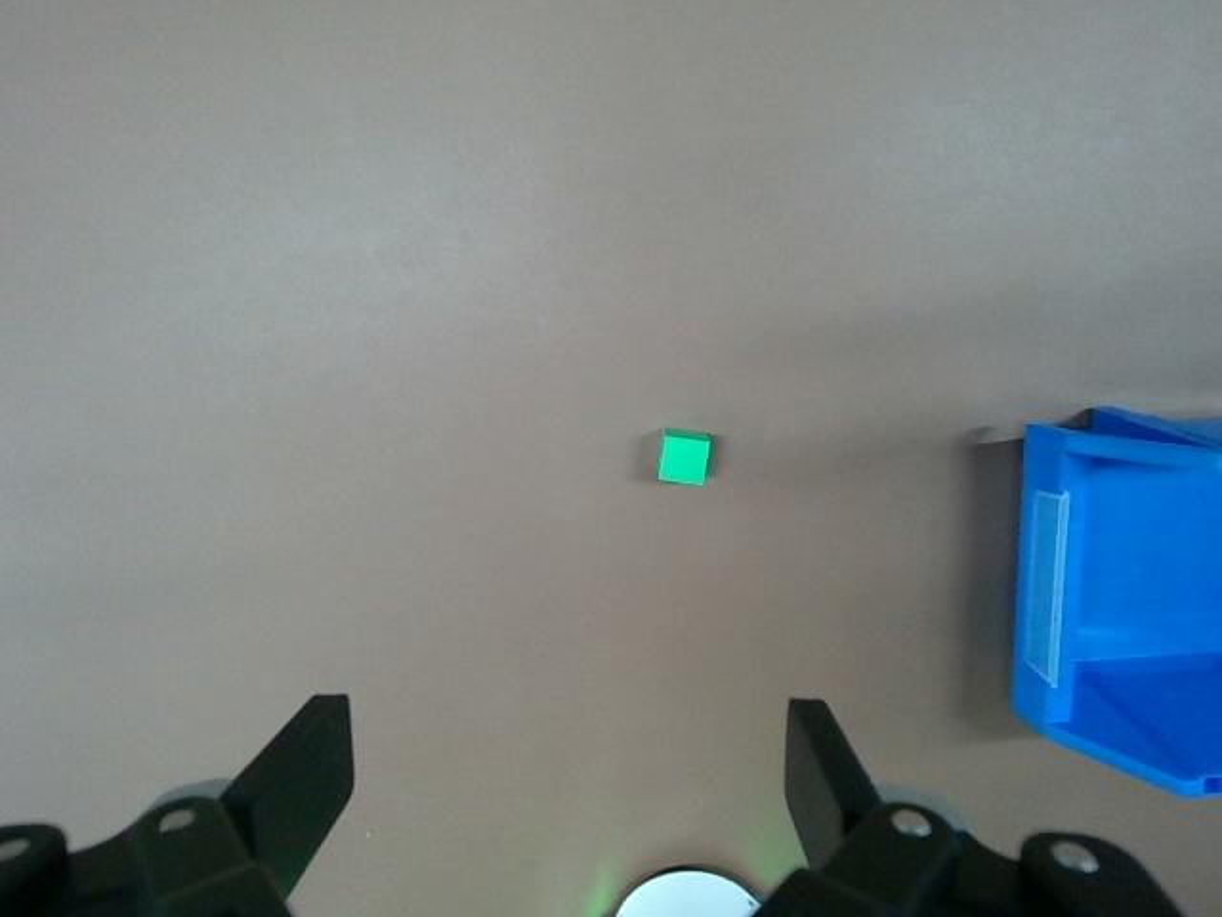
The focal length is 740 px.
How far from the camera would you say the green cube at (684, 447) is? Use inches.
22 inches from the camera.
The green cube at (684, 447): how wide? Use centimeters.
Close to 4 centimeters.
